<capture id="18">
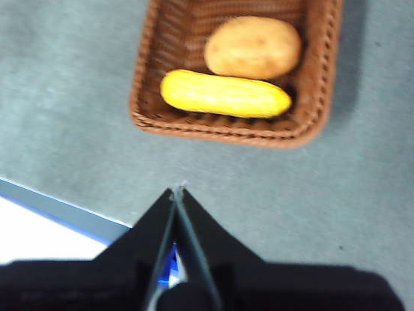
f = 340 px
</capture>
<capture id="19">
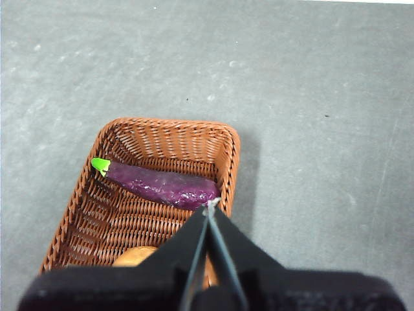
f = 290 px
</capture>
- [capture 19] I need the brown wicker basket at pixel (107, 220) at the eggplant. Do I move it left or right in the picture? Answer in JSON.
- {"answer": "right"}
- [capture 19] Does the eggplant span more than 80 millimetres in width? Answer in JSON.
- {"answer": false}
